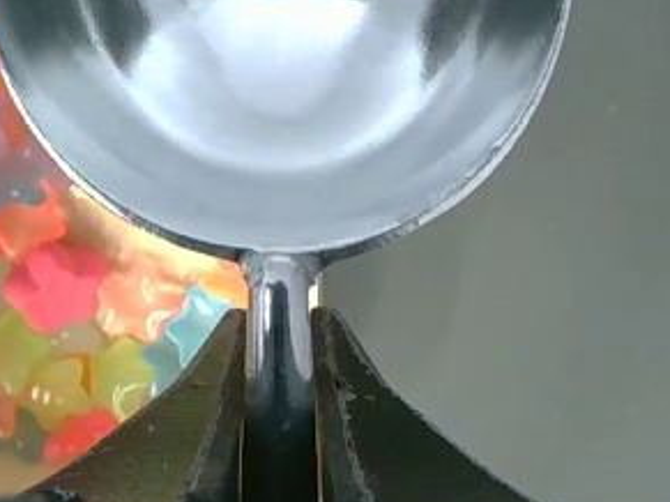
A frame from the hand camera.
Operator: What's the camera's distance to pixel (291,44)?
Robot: around 0.098 m
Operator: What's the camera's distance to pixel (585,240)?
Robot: around 0.227 m
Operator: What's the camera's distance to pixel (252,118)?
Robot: around 0.101 m
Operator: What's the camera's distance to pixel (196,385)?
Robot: around 0.109 m
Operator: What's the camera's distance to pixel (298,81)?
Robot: around 0.099 m
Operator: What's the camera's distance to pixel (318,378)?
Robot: around 0.115 m
